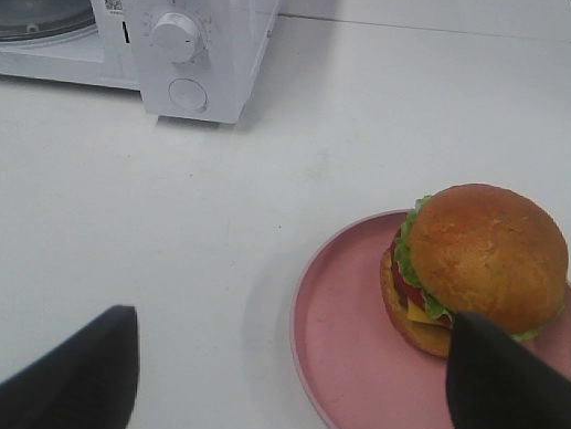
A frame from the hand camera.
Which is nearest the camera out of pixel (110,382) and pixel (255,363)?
Pixel (110,382).
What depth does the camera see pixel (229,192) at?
0.490 m.
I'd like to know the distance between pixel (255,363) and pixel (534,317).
0.180 m.
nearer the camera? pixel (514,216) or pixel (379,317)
Pixel (514,216).
